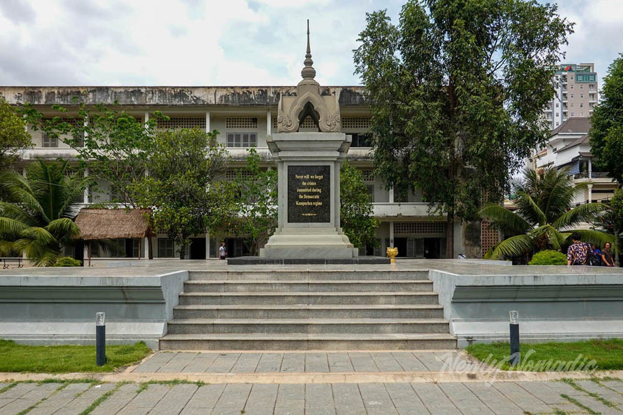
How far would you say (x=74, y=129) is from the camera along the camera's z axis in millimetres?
27250

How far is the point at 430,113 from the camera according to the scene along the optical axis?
73.3 ft

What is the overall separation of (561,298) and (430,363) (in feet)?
8.91

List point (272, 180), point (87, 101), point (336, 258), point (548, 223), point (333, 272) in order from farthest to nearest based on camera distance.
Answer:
1. point (87, 101)
2. point (272, 180)
3. point (548, 223)
4. point (336, 258)
5. point (333, 272)

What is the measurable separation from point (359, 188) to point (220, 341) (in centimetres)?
1692

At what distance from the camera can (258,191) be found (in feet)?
80.3

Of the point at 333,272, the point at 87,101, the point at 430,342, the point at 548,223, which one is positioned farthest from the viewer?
the point at 87,101

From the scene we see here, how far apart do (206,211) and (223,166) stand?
3.82 m

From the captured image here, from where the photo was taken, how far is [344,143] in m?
13.3

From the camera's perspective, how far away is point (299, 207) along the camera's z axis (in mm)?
13164

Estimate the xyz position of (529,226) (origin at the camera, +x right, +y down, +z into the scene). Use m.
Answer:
(8.75, 0.78, 20.70)

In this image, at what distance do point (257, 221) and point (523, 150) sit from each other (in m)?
12.5

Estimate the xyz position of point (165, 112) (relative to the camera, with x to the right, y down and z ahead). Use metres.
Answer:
(-9.30, -6.07, 32.81)

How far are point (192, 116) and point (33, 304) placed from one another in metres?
26.7

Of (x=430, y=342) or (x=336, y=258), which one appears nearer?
(x=430, y=342)

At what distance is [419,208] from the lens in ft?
104

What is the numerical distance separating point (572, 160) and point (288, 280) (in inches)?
1653

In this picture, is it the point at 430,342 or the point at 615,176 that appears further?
the point at 615,176

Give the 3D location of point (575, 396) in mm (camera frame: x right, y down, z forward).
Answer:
(2960, 2125, 5781)

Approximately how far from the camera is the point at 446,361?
7.14 metres

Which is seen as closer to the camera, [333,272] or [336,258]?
[333,272]

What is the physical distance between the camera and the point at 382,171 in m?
24.4

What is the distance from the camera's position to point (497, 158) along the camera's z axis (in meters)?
23.2
